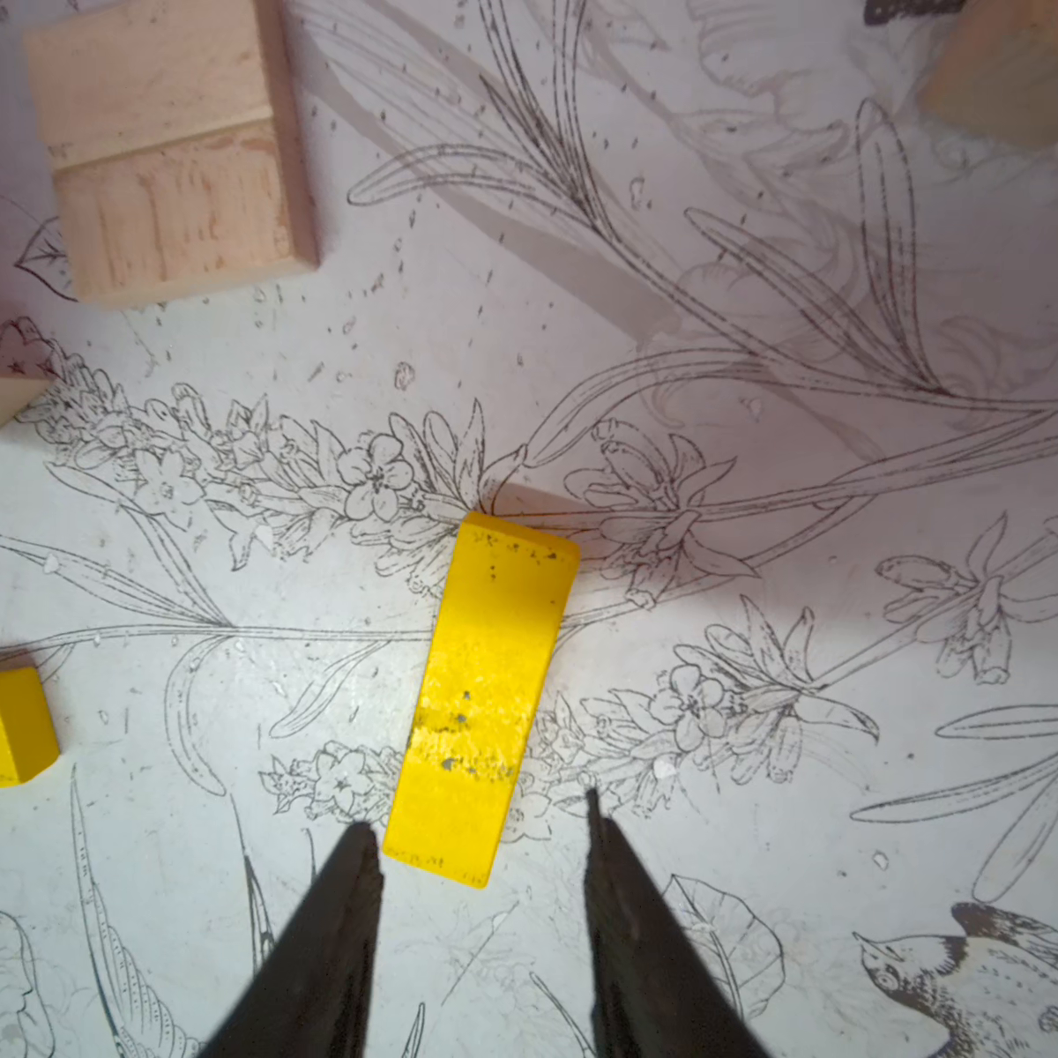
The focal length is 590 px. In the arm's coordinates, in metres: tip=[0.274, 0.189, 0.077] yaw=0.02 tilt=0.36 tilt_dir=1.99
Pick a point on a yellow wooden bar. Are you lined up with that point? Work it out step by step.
Yellow wooden bar: at (514, 567)
Spot straight below the gripper: (517, 704)
Offset right in the picture ≈ -0.001 m
Offset up in the picture ≈ 0.033 m
Picture right, in the arm's axes = (cos(yaw), sin(yaw)) = (cos(0.02), sin(0.02)) = (1.000, 0.020)
Picture up, in the arm's axes = (-sin(yaw), cos(yaw)) = (-0.020, 1.000)
Move = offset right · picture right + offset up · picture up = -0.001 · (1.000, 0.020) + 0.033 · (-0.020, 1.000) = (-0.002, 0.033) m
New position = tip + move = (0.274, 0.189) + (-0.002, 0.033) = (0.272, 0.222) m
Length of the move = √((-0.002)² + 0.033²) = 0.033 m
Lined up (within 0.02 m)? 0.033 ≥ 0.02, so no
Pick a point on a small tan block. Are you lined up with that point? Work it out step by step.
Small tan block: at (1043, 68)
Spot straight below the gripper: (517, 704)
Offset right in the picture ≈ 0.095 m
Offset up in the picture ≈ 0.124 m
Picture right, in the arm's axes = (cos(yaw), sin(yaw)) = (cos(0.02), sin(0.02)) = (1.000, 0.020)
Picture up, in the arm's axes = (-sin(yaw), cos(yaw)) = (-0.020, 1.000)
Move = offset right · picture right + offset up · picture up = 0.095 · (1.000, 0.020) + 0.124 · (-0.020, 1.000) = (0.093, 0.126) m
New position = tip + move = (0.274, 0.189) + (0.093, 0.126) = (0.367, 0.315) m
Length of the move = √(0.093² + 0.126²) = 0.157 m
Lined up (within 0.02 m)? 0.157 ≥ 0.02, so no
